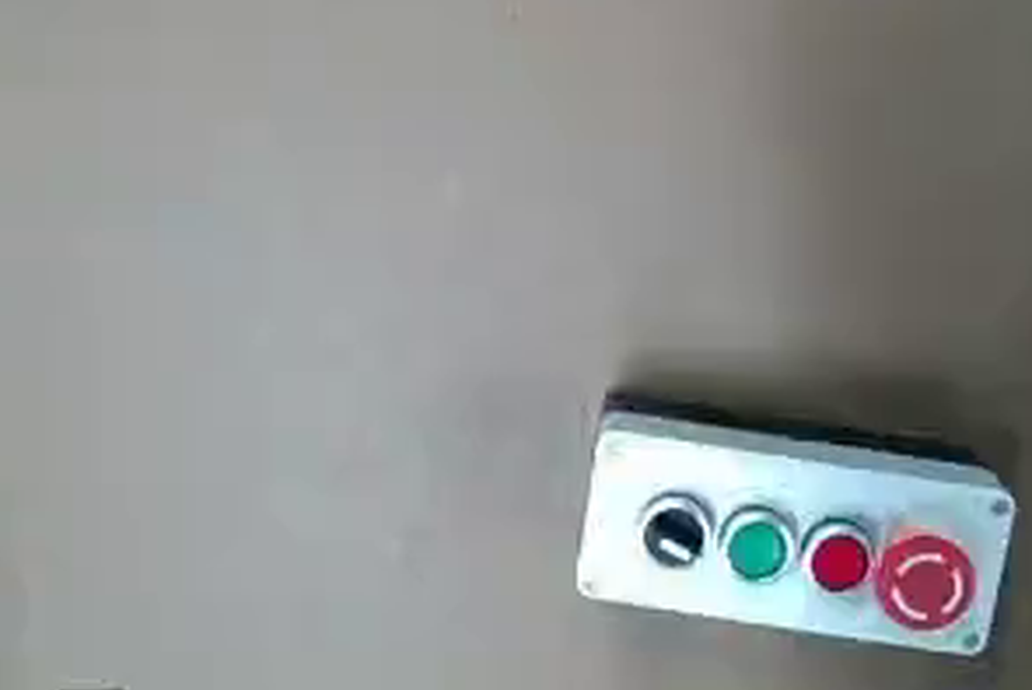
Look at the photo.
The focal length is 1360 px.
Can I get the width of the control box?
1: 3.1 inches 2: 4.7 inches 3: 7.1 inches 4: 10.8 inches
1
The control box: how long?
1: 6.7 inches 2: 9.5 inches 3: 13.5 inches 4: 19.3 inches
1
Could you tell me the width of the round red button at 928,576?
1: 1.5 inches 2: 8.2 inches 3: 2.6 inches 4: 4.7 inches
1
